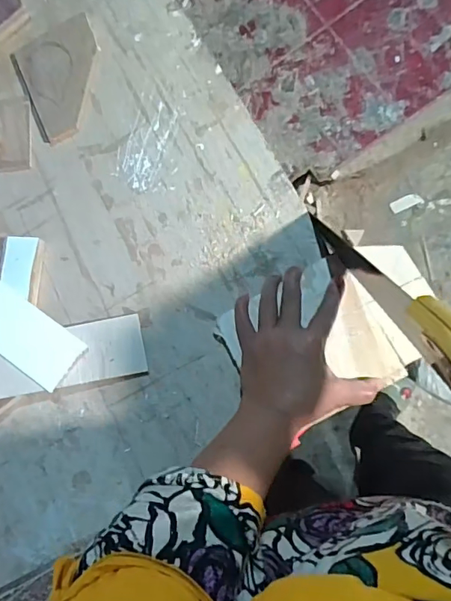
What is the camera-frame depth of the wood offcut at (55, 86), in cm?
58.0
